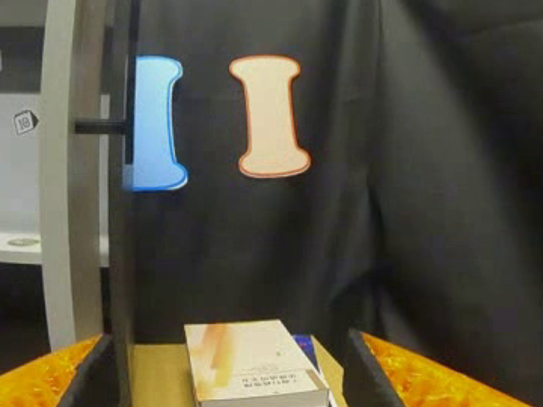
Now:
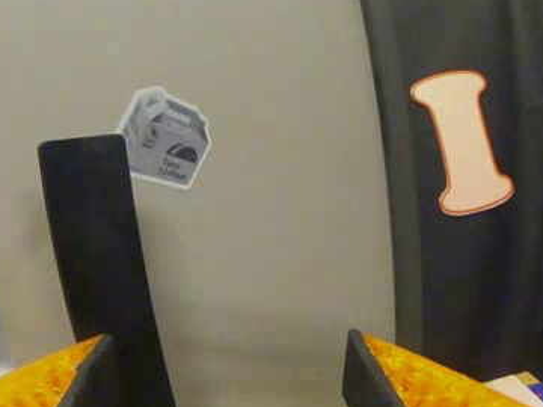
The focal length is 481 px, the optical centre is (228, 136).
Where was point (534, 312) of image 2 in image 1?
[328, 283]
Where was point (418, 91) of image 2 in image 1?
[235, 67]
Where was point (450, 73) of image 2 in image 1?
[267, 56]
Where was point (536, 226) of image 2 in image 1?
[336, 205]
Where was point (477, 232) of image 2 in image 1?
[272, 200]
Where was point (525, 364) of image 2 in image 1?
[315, 330]
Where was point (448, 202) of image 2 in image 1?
[246, 165]
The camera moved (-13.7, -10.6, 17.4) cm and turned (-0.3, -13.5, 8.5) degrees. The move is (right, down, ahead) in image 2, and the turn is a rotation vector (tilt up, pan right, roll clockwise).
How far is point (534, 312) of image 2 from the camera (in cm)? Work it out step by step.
Match in image 1: (328, 283)
Lens distortion: too large to triangulate
Depth by eye ~ 87.4 cm
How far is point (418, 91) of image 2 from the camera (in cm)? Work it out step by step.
Match in image 1: (235, 67)
Lens distortion: too large to triangulate
Depth by eye ~ 89.9 cm
